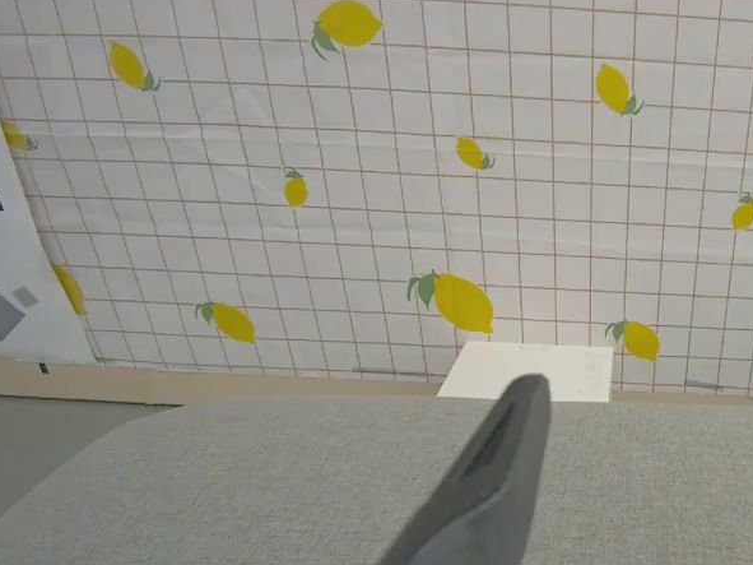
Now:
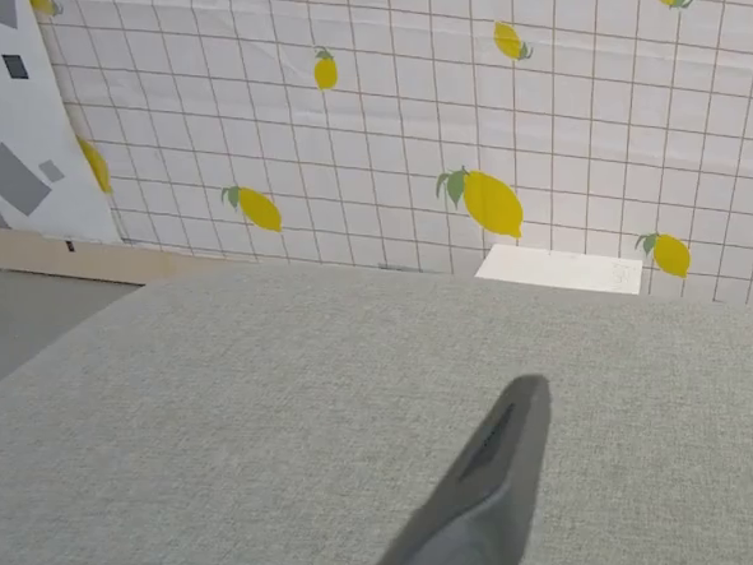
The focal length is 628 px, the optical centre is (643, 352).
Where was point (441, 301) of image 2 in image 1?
[406, 428]
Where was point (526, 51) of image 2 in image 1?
[488, 161]
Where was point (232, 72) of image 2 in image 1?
[204, 194]
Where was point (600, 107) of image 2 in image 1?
[562, 208]
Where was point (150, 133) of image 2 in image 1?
[124, 255]
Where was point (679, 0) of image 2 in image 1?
[630, 108]
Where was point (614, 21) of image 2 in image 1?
[570, 129]
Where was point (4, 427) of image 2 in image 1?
out of view
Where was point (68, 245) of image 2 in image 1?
[41, 367]
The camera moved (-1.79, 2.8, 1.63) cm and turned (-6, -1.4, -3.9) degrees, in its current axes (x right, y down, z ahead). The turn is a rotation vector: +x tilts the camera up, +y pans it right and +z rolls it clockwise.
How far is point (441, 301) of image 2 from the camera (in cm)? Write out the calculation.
Same point in image 1: (406, 428)
Lens distortion: small
Corrected for the turn = (406, 428) rotated by (6, 1.4, 3.9) degrees = (422, 346)
Parallax in y = 346 - 301 = 45 px
Pixels from centre = 346 - 352 = -6 px
Depth = (focal length · move down - pixels from centre · move ahead) / parallax = (628 · 2.8 - (-6) · 1.63) / 45 = (1758.4 - (-9.78)) / 45 = 1768.18 / 45 = 39.3 cm
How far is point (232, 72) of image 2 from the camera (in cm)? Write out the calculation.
Same point in image 1: (204, 194)
Lens distortion: too large to triangulate
Depth ≈ 80.4 cm
